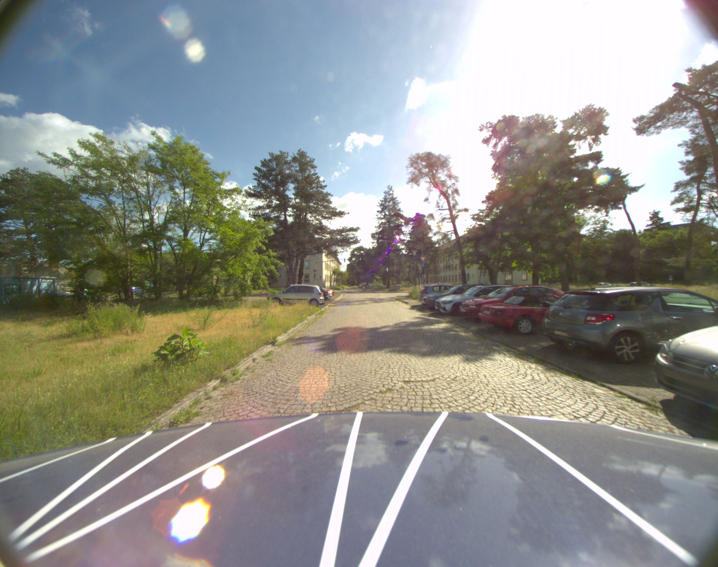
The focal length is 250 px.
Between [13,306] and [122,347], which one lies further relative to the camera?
[13,306]

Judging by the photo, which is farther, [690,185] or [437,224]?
[690,185]

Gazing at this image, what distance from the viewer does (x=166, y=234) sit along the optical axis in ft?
45.6

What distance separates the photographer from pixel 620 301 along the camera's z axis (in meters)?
4.98

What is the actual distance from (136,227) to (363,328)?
1660cm

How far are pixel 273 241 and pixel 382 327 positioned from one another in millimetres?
28060

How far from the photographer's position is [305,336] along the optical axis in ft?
27.7

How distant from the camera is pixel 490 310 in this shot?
8.27m

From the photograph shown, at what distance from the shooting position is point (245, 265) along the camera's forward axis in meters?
15.5

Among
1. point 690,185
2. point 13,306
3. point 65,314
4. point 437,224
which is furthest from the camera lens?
point 690,185

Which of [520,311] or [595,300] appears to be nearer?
[595,300]

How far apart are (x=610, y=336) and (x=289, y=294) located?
15.1 meters

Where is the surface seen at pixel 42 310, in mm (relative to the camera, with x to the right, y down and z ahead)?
(-14573, 1110, 11564)

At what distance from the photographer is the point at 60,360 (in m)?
5.55

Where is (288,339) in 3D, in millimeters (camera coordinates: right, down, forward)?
(-2276, 1668, 7949)

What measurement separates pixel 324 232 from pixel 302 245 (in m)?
4.32

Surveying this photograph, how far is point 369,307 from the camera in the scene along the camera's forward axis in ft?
57.0

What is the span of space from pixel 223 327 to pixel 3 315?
982 cm

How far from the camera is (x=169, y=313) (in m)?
11.9

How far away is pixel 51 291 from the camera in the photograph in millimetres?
14153

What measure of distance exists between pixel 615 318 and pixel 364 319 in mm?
8152

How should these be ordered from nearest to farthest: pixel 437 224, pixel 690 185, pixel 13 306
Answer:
pixel 13 306, pixel 437 224, pixel 690 185

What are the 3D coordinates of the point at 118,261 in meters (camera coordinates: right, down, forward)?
(-13.51, -1.38, 14.07)
